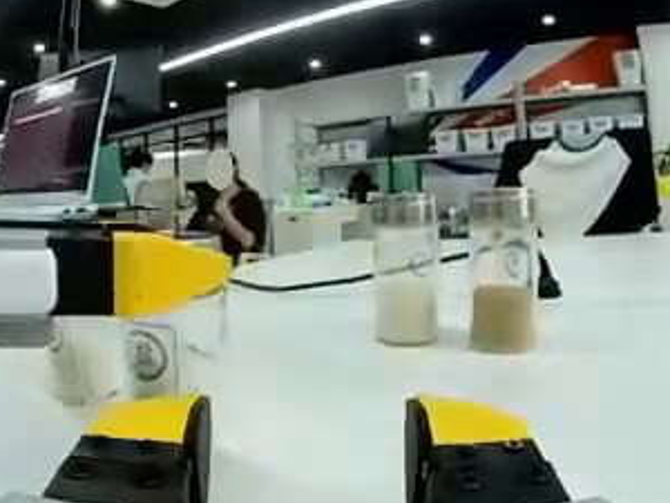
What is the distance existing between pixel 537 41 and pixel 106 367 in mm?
5733

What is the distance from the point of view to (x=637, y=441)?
0.183 meters

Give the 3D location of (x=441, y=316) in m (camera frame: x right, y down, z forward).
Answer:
(0.106, 0.067, 0.464)

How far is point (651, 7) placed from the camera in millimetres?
3821

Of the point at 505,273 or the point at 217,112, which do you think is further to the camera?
the point at 217,112

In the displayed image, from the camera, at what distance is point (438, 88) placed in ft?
17.376

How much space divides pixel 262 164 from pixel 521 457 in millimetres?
5622

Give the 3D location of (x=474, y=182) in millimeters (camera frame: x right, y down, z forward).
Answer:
(1468, -697, 4751)

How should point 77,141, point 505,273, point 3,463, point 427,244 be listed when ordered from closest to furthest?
point 3,463
point 505,273
point 427,244
point 77,141

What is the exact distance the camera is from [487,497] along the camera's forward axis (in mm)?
71

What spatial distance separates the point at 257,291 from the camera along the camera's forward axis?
0.623 m

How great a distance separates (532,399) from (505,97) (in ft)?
17.549

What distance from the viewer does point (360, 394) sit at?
11.41 inches

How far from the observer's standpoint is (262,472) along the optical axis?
0.201m

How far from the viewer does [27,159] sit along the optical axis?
70.6 centimetres

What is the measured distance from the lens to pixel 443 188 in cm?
501.4

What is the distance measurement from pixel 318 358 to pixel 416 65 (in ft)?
18.569

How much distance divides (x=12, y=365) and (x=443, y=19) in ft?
17.736

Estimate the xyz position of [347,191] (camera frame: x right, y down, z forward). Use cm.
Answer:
(14.9, -72.7, 566.1)

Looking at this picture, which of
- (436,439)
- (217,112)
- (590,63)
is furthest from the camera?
(217,112)

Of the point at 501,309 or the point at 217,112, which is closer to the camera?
the point at 501,309

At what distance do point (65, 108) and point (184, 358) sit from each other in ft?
2.265

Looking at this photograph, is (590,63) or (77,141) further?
(590,63)
